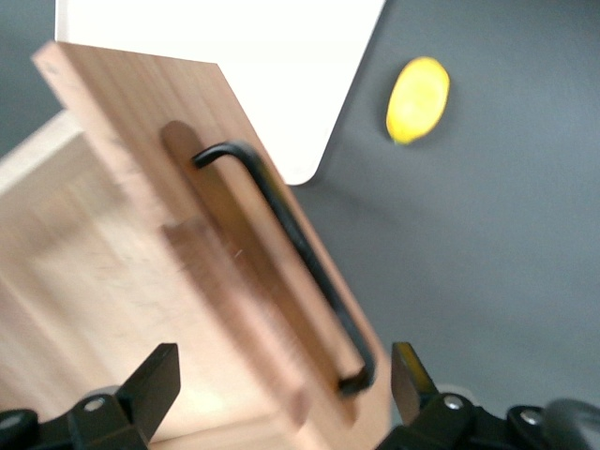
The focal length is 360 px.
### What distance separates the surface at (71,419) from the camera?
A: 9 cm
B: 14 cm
A

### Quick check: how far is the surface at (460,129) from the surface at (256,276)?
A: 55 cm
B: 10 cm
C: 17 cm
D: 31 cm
D

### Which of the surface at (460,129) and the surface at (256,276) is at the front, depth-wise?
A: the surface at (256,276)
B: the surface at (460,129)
A

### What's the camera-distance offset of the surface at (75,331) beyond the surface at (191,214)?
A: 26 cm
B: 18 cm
B

